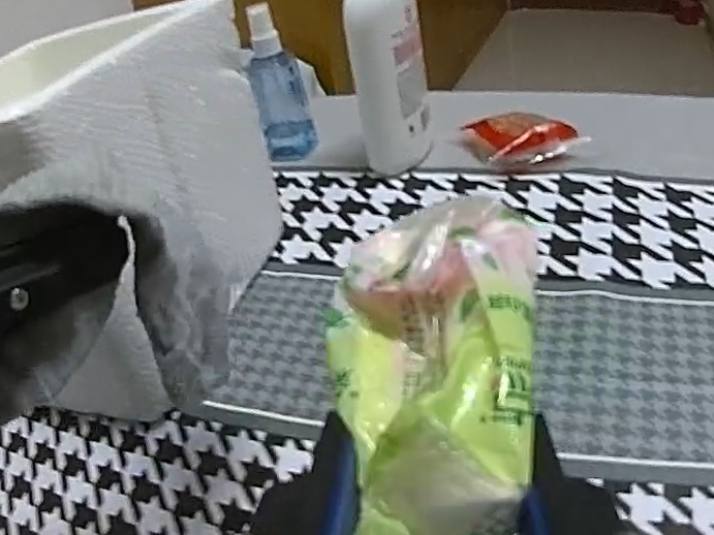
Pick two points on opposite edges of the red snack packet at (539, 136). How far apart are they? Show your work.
Real span ≈ 8.3 cm
Opposite edges: (469, 144), (579, 133)
Span in the image = √((579 − 469)² + (144 − 133)²) = 111 px
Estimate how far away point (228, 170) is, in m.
0.33
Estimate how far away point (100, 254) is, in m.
0.15
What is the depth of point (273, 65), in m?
0.47
